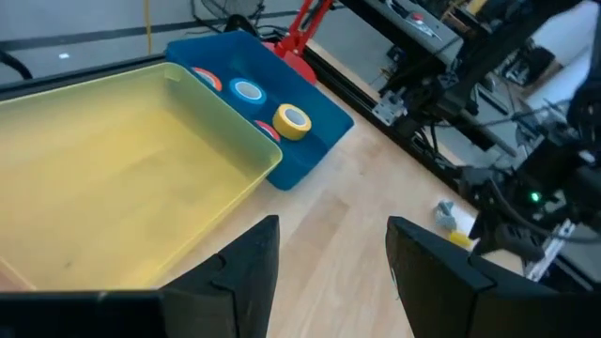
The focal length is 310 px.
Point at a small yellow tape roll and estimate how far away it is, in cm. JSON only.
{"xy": [291, 118], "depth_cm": 49.7}
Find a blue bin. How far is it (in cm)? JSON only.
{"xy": [230, 53], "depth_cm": 52.2}
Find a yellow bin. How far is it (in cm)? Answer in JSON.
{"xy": [134, 159], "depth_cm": 33.9}
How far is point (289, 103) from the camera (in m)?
0.55
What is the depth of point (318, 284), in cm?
35.5
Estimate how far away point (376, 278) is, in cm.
40.5
